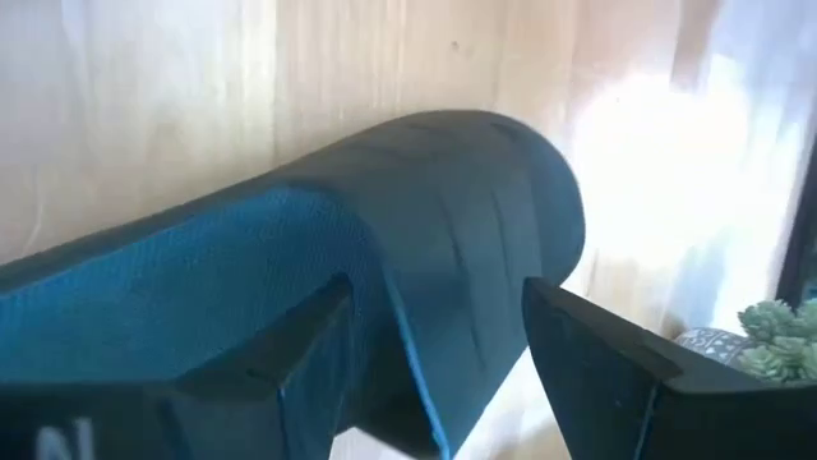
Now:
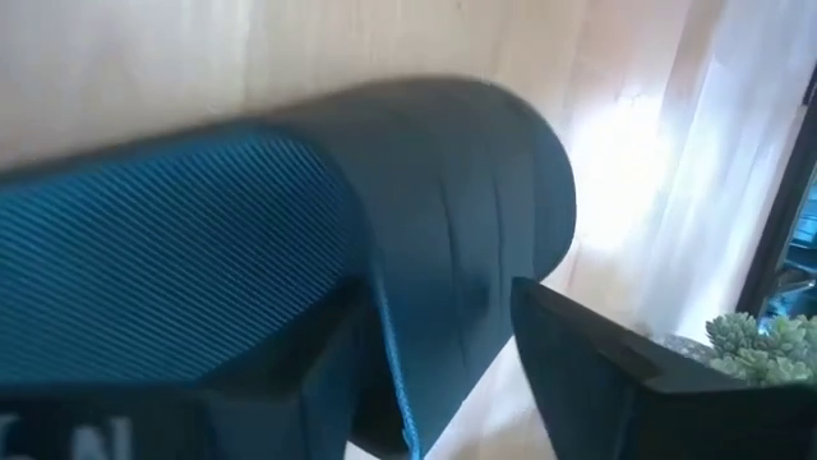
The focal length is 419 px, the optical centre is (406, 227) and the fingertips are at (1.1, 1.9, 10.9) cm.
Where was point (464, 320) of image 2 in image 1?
[480, 324]
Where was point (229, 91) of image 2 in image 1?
[260, 147]
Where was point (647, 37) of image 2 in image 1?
[643, 42]
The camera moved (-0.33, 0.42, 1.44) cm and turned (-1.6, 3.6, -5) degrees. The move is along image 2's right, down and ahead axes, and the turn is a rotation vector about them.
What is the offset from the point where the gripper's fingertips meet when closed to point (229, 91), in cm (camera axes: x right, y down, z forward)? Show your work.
Match in image 1: (260, 147)
Lens distortion: small
Corrected for the turn = (260, 147) rotated by (1.6, -3.6, 5) degrees = (237, 119)
Shift in y = 119 - 91 = 28 px
Pixels from centre = 119 - 227 = -108 px
Depth = (focal length * move down - pixels from centre * move ahead) / shift = (419 * 0.42 - (-108) * 1.44) / 28 = (175.98 - (-155.52)) / 28 = 331.5 / 28 = 11.8 cm
Right of the camera = (x - centre x) * depth / focal length = (229 - 406) * 11.8 / 419 = -5.0 cm
Down from the camera = (y - centre y) * depth / focal length = (91 - 227) * 11.8 / 419 = -3.8 cm
Offset = (right, down, depth) - fingertips = (-5.0, -3.8, 11.8) - (1.1, 1.9, 10.9) = (-6.1, -5.7, 0.9) cm
Between the fingers? no
